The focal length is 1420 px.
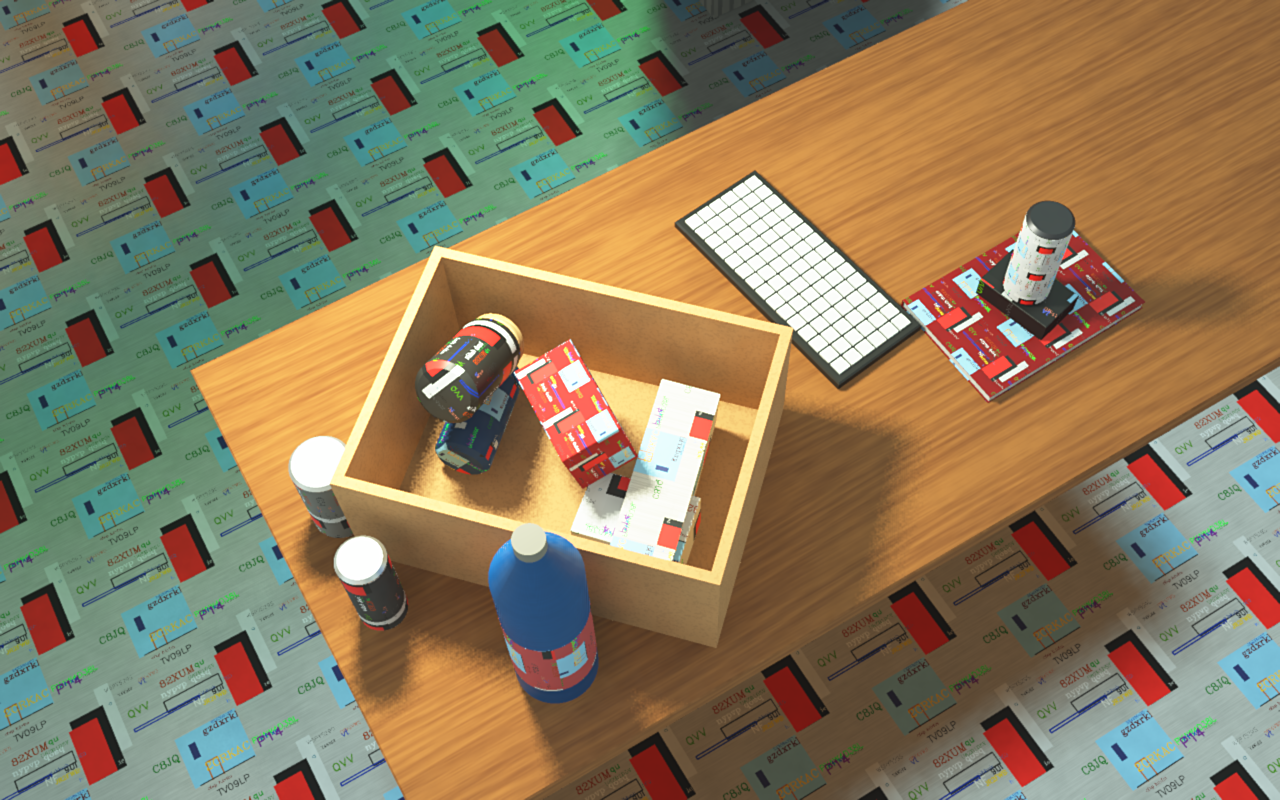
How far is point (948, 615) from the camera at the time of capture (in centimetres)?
227.3

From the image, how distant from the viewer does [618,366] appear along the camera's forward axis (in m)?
1.638

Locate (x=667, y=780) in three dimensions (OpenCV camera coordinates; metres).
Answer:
(0.042, 0.576, 2.153)

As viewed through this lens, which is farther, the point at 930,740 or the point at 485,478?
the point at 930,740

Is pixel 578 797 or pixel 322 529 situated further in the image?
pixel 578 797

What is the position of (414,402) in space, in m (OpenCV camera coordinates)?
(-0.249, 0.003, 1.573)

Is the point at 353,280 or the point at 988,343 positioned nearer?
the point at 988,343

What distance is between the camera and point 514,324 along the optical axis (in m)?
1.560

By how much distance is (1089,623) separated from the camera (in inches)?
88.98

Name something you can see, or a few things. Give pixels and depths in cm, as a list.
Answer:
- bottle (545, 613): 126.2 cm
- box (575, 414): 146.3 cm

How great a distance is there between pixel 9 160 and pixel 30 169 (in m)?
0.052

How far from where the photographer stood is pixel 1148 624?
2257 millimetres

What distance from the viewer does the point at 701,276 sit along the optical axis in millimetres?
1729

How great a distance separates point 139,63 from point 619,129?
100.7 cm

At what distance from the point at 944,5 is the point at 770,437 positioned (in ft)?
5.615

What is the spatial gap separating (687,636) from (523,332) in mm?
401

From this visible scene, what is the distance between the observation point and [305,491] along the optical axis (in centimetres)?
146.8

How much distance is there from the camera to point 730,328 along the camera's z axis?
1501mm
